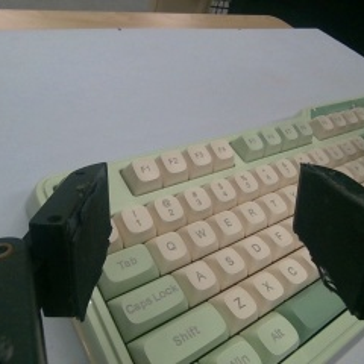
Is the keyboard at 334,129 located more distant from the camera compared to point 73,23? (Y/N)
N.

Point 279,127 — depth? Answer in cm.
Approximately 24.7 cm.

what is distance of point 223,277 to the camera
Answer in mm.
Approximately 158 mm.

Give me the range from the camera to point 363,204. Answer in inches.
Approximately 3.0 in.

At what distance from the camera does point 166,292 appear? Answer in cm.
Approximately 14.2 cm.

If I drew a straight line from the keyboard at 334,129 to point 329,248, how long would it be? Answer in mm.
Approximately 217 mm.

